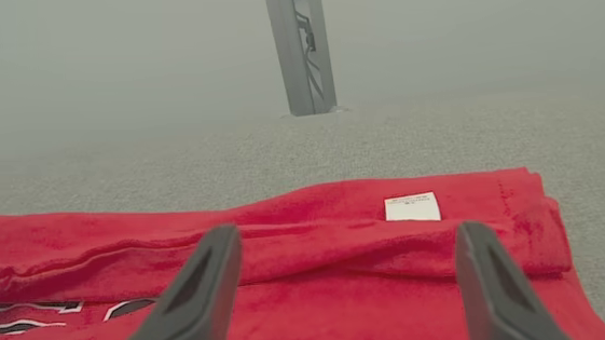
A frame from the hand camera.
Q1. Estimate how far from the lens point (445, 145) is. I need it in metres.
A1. About 0.357 metres from the camera.

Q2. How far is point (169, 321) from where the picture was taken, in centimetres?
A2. Roughly 7.9 centimetres from the viewpoint.

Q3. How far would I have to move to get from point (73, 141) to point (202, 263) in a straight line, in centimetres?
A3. About 84.3 centimetres apart.

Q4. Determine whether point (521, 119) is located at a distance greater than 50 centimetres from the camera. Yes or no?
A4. No

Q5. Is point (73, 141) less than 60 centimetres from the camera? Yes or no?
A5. No

